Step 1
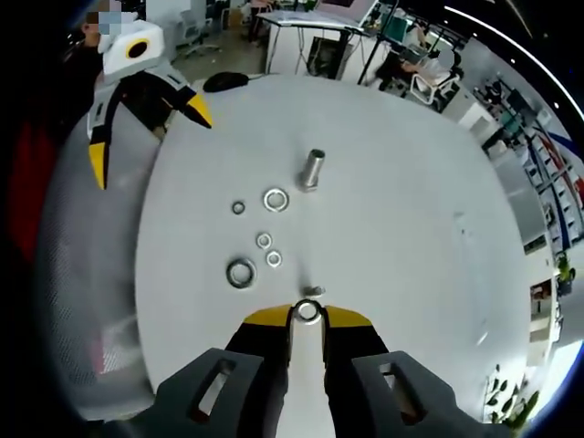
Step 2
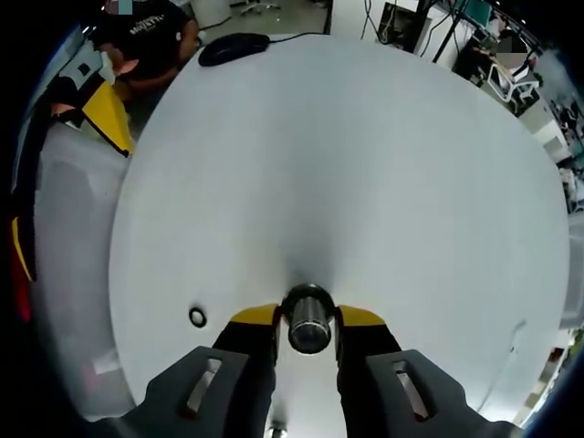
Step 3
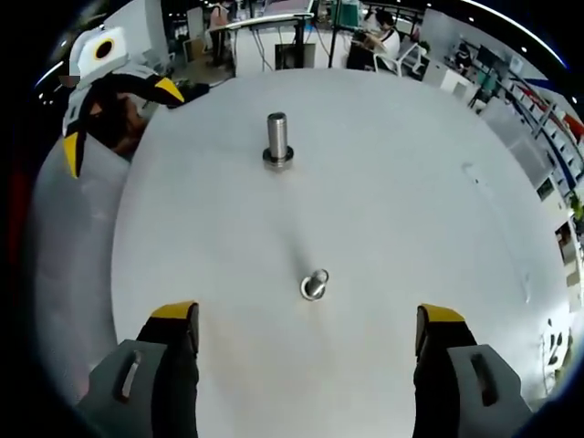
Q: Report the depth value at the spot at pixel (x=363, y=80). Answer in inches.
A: 15.4 inches.
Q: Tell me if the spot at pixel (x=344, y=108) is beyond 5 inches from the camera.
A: Yes.
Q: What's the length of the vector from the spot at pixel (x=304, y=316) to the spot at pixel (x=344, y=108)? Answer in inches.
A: 13.1 inches.
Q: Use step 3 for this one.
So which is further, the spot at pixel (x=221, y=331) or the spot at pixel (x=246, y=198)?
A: The spot at pixel (x=246, y=198).
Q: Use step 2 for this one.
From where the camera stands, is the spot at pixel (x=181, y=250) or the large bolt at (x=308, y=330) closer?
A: The large bolt at (x=308, y=330).
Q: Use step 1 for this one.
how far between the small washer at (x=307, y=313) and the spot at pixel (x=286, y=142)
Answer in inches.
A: 10.5 inches.
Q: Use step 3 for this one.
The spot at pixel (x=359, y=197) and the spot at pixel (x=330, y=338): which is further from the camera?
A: The spot at pixel (x=359, y=197).
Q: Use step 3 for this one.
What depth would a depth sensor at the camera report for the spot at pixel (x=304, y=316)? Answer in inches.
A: 5.8 inches.
